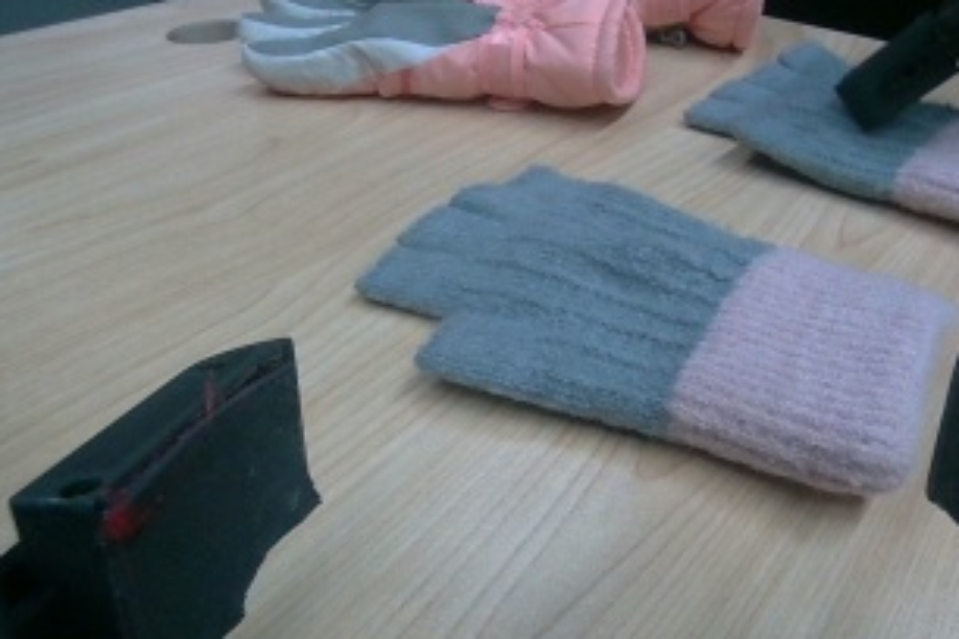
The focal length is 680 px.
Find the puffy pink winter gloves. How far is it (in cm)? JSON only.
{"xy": [515, 32], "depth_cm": 29.8}
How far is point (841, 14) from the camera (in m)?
0.46
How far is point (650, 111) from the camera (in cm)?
32.2
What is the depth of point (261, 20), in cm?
34.4
